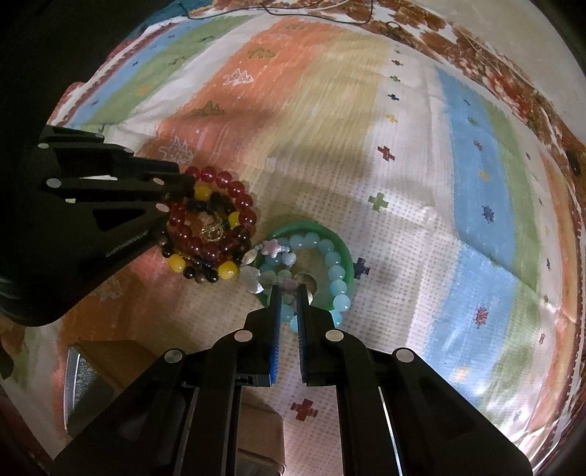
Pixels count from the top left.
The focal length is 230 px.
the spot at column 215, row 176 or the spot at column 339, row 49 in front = the spot at column 215, row 176
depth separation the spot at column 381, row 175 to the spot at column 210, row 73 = 4.5 centimetres
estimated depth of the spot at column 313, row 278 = 15.7 centimetres
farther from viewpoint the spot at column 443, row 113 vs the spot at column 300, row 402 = the spot at column 443, row 113
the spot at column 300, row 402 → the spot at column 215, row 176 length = 18.1 centimetres
